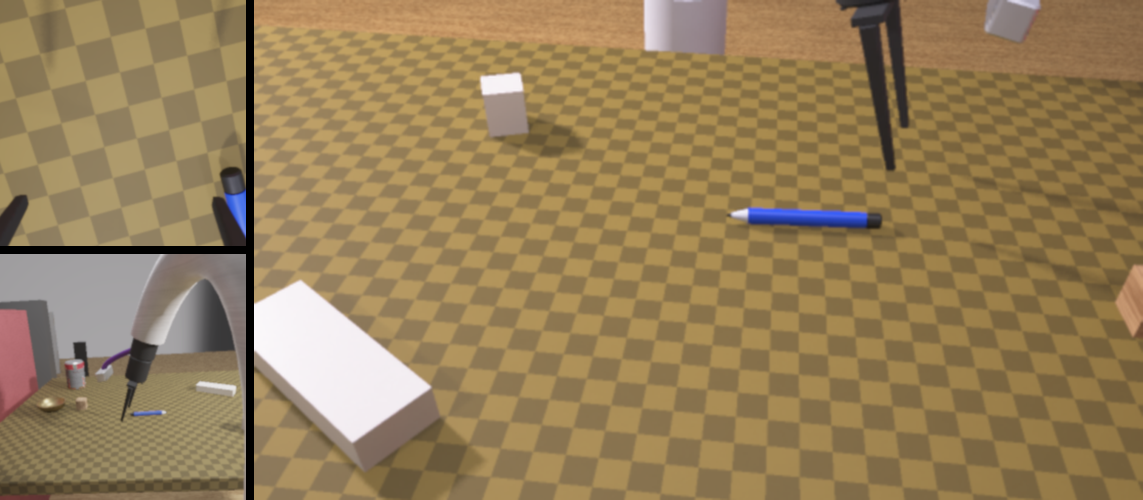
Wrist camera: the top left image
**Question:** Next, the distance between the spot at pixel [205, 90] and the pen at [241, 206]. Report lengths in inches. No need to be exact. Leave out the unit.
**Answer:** 2

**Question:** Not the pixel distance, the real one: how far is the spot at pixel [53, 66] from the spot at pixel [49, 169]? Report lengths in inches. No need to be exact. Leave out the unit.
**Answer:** 2

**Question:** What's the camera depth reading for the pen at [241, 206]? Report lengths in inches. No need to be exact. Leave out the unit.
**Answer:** 5

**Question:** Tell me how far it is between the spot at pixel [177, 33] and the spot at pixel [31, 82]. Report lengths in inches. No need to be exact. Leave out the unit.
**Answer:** 3

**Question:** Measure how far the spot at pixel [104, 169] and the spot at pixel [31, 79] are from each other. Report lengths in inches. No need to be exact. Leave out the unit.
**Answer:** 2

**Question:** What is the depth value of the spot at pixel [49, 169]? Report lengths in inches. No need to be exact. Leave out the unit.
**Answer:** 5

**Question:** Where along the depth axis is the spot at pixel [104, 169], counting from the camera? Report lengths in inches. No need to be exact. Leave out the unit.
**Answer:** 5

